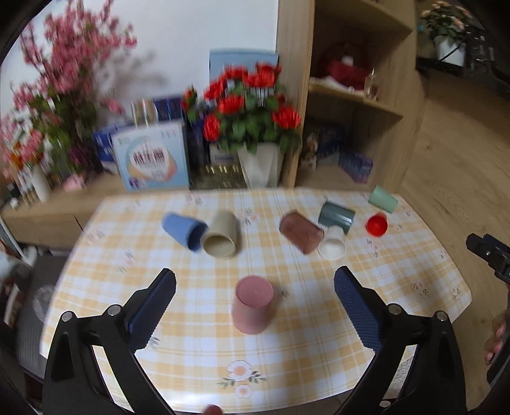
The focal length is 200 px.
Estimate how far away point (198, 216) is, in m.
0.543
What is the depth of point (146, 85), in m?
0.675
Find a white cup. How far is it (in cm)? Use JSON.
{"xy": [331, 247], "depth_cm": 43.8}
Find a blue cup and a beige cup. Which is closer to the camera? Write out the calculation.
Blue cup: at (186, 231), depth ≈ 40.1 cm
Beige cup: at (218, 241), depth ≈ 45.7 cm
Comparison: 40.1 < 45.7
Answer: blue cup
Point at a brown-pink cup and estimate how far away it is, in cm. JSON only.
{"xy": [254, 296], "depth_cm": 25.5}
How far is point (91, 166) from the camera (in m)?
0.736
